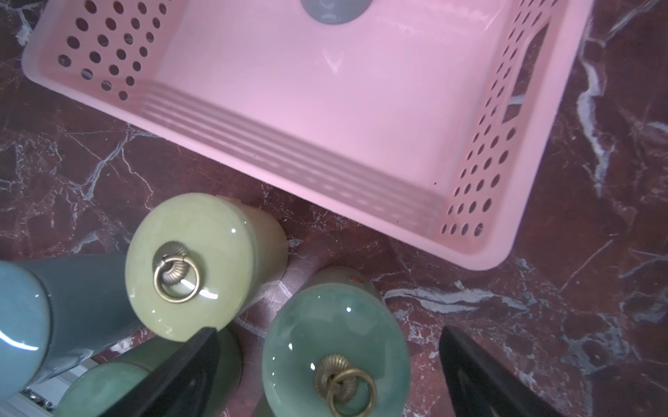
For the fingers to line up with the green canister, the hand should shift 0.4 cm to the right.
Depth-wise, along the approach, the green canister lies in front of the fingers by 1.5 cm.
